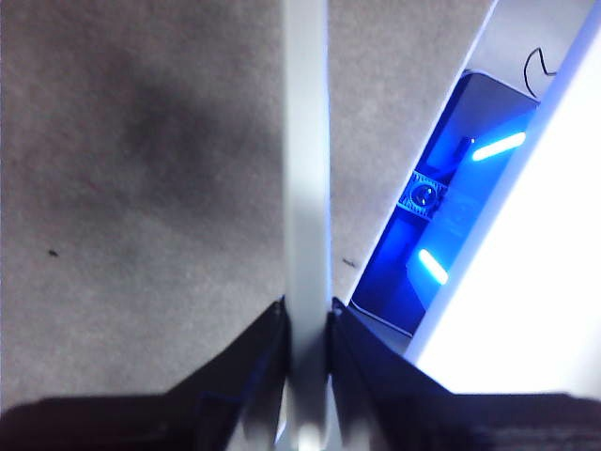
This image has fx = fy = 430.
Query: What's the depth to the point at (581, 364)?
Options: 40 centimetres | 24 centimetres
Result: 24 centimetres
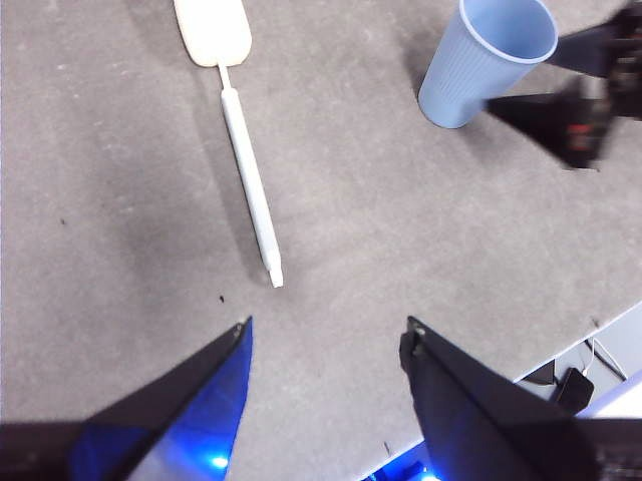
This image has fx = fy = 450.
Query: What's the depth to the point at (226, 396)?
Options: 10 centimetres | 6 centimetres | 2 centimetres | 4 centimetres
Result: 10 centimetres
